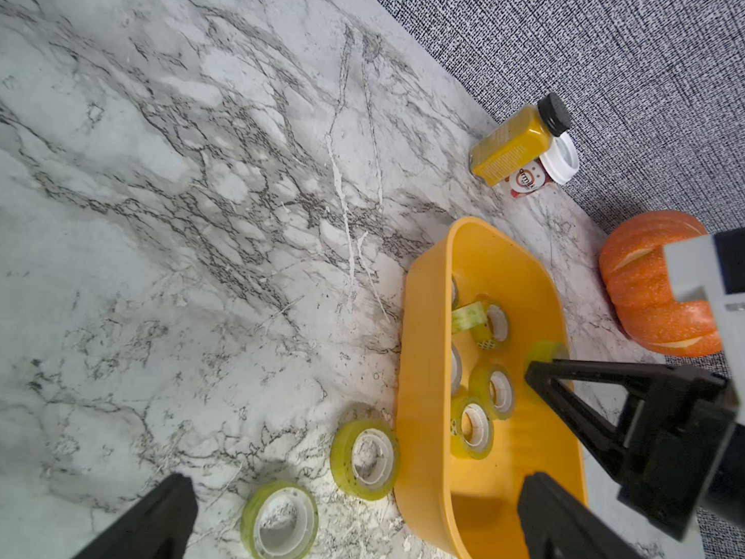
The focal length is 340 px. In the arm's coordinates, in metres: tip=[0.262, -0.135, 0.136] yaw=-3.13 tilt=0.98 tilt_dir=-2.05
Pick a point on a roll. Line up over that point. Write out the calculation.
Roll: pixel (365, 456)
Where the gripper would land: (223, 459)
Error right in the picture ≈ 0.097 m
Error up in the picture ≈ -0.002 m
Picture right, in the arm's axes = (cos(yaw), sin(yaw)) = (cos(-3.13), sin(-3.13)) = (-1.000, -0.012)
Picture up, in the arm's axes = (-sin(yaw), cos(yaw)) = (0.012, -1.000)
Move = error right * picture right + error up * picture up = 0.097 * (-1.000, -0.012) + (-0.002) * (0.012, -1.000) = (-0.097, 0.001) m
New position = tip + move = (0.262, -0.135) + (-0.097, 0.001) = (0.165, -0.134) m
Distance to move = sqrt((-0.097)^2 + 0.001^2) = 0.097 m
Lined up already (within 0.02 m)? 0.097 >= 0.02, so no
